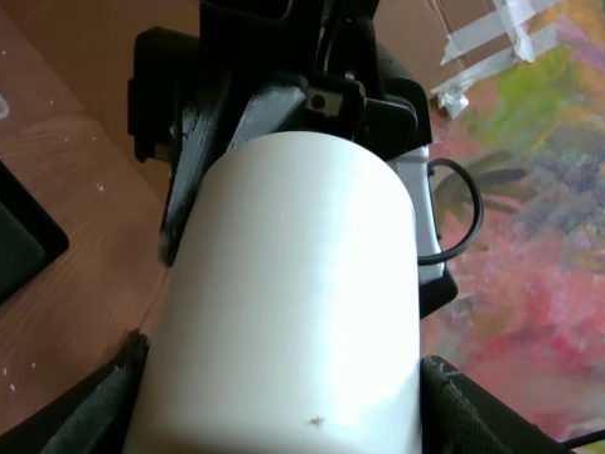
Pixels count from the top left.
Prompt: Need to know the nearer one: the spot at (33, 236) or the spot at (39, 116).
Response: The spot at (33, 236)

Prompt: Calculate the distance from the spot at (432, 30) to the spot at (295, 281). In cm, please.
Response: 91.4 cm

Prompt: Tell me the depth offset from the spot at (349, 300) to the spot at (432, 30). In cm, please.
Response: 76.8 cm

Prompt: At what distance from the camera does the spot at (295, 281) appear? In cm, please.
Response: 8.3 cm

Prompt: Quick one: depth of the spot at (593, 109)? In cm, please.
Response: 92.3 cm

